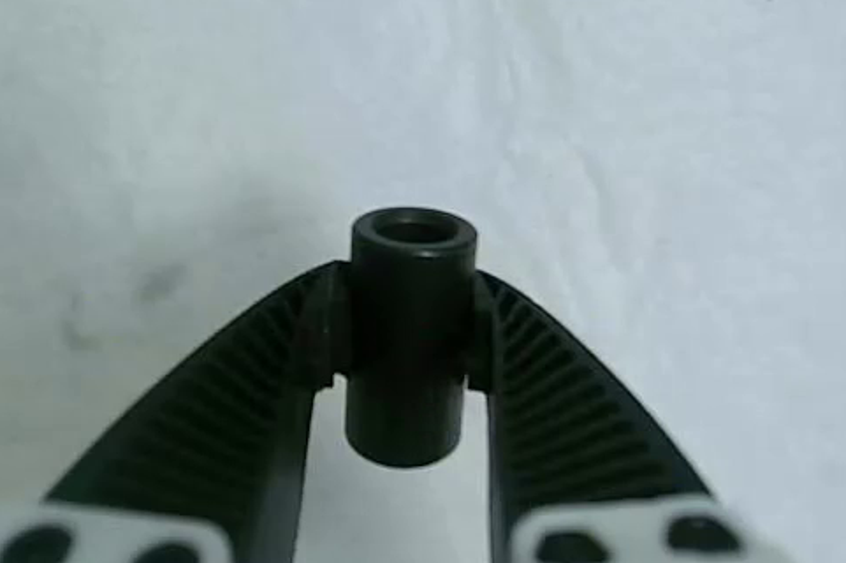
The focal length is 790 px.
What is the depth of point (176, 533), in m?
0.074
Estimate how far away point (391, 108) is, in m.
0.185
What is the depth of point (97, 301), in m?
0.181
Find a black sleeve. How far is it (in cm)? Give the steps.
Location: (414, 338)
Edge pixels: (409, 467), (416, 209)
Apparent size = sqrt((416 - 409)^2 + (467 - 209)^2) = 258 px
Real size: about 4.3 cm
Distance from the camera = focal length * real size / apparent size = 790 * 4.3 / 258 = 13.2 cm
